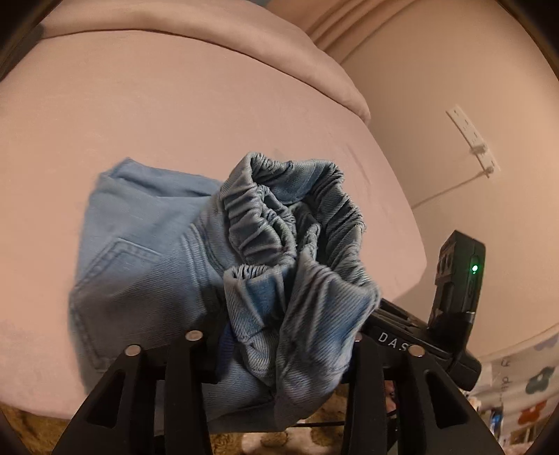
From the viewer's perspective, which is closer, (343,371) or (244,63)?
(343,371)

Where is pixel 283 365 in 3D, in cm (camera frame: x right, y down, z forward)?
(0.2, 5.1, 7.7)

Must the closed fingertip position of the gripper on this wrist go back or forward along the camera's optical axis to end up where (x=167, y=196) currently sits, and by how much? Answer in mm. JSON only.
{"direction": "forward", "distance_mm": 37}

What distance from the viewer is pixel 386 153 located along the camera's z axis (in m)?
1.009

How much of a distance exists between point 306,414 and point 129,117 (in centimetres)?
29.9

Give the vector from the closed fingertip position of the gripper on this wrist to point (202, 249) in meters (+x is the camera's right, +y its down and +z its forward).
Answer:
(-0.049, -0.029, 0.003)

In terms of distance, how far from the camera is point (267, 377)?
8.5 centimetres

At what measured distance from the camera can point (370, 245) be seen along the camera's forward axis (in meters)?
0.353

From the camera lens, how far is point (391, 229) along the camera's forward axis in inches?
17.34

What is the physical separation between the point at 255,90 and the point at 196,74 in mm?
128

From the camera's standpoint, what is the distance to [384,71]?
0.886 meters

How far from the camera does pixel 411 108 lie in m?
0.834

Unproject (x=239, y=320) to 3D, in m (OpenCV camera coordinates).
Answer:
(-0.016, 0.034, 0.086)

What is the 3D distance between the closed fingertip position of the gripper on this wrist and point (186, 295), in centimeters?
6.3

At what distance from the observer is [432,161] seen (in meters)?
0.817

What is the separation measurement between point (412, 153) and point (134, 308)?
1.207 metres

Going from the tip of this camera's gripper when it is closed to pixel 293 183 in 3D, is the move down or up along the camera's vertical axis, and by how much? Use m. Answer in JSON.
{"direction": "up", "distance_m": 0.065}

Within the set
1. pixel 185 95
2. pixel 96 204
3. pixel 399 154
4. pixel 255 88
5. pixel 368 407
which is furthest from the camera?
pixel 399 154

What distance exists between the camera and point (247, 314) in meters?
0.086

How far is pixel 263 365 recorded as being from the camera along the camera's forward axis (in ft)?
0.276

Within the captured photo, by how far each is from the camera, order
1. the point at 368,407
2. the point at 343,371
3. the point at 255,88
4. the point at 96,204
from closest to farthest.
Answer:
the point at 368,407, the point at 343,371, the point at 96,204, the point at 255,88

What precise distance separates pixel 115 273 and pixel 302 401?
144mm

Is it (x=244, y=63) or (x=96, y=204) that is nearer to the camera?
(x=96, y=204)

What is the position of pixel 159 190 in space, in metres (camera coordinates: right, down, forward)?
(-0.104, -0.043, 0.166)

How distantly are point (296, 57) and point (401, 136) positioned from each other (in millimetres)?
754

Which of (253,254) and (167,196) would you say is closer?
(253,254)

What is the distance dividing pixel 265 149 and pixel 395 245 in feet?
1.102
